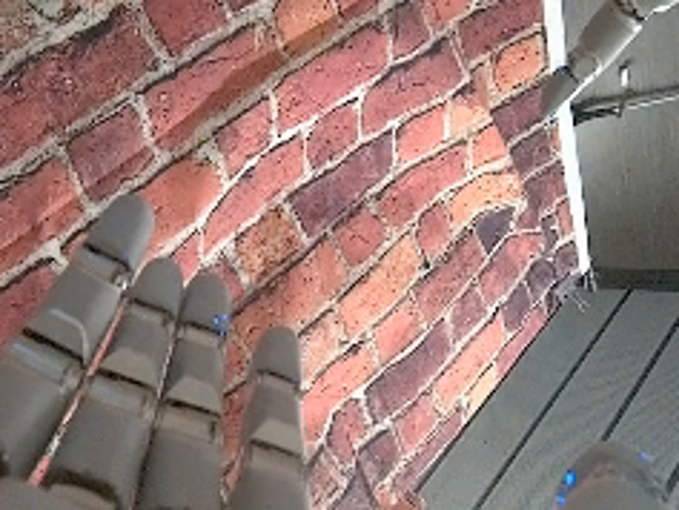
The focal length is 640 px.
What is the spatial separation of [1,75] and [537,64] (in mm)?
912

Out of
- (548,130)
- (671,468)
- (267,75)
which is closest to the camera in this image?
(267,75)

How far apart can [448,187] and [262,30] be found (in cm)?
41.6

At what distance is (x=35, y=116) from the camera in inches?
22.92

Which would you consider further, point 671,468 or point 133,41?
point 671,468

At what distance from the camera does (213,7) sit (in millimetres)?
718

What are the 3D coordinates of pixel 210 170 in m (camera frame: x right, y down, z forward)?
(-0.144, -0.082, 0.698)

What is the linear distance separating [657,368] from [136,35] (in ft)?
6.946

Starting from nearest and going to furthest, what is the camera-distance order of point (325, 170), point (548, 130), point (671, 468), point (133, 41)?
point (133, 41) < point (325, 170) < point (548, 130) < point (671, 468)

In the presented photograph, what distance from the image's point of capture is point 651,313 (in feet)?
8.211

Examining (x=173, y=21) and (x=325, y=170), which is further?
(x=325, y=170)

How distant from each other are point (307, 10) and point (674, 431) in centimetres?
178.0

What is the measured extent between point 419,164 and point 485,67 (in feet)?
0.682

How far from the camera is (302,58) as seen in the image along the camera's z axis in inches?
31.43

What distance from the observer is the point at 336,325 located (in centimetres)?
87.0

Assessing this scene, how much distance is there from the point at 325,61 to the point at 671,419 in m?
1.761

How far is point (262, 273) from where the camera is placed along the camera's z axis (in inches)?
31.55

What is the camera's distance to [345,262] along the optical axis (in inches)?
35.20

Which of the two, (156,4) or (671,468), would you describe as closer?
(156,4)

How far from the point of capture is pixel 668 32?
2385 mm

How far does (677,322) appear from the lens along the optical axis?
7.999 feet

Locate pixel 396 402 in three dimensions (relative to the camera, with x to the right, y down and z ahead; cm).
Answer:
(8.1, 20.7, 96.1)

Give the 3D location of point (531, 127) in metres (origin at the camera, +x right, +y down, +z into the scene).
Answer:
(0.312, -0.188, 1.213)
